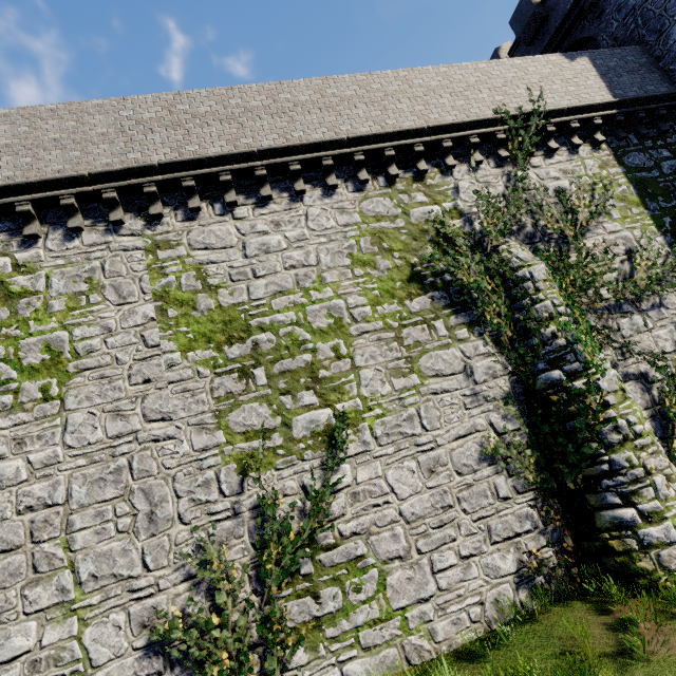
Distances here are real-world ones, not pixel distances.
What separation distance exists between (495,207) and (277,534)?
10.7 m

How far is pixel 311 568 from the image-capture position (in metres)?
7.36

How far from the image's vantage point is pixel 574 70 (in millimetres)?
12383

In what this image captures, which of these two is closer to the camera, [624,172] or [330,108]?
[330,108]

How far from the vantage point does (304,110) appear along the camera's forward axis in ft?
33.8

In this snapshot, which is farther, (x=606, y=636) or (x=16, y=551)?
(x=16, y=551)

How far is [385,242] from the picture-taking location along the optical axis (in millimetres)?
9914

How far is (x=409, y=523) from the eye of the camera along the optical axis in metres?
7.85

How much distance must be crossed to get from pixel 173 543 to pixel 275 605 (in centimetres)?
248

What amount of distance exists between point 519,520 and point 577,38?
2078 centimetres

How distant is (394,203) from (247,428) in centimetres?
773

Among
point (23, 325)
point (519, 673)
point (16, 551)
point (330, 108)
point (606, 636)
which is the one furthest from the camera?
point (330, 108)

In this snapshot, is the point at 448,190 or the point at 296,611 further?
the point at 448,190

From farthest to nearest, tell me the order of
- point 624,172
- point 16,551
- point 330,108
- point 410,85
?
point 624,172 → point 410,85 → point 330,108 → point 16,551

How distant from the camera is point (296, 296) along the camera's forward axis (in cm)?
910

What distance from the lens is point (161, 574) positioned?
7.00m

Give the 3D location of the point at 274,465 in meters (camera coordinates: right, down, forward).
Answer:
(-1.48, 2.96, 7.85)

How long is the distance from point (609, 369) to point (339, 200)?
8.57 meters

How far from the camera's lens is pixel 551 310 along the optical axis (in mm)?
9164

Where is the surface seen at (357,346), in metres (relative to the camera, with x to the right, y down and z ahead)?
(0.51, 0.24, 8.91)

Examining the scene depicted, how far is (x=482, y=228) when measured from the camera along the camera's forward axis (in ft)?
34.4

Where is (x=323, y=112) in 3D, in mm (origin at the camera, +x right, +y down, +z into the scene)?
(-438, -6922, 10375)

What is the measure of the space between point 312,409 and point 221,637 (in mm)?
4764
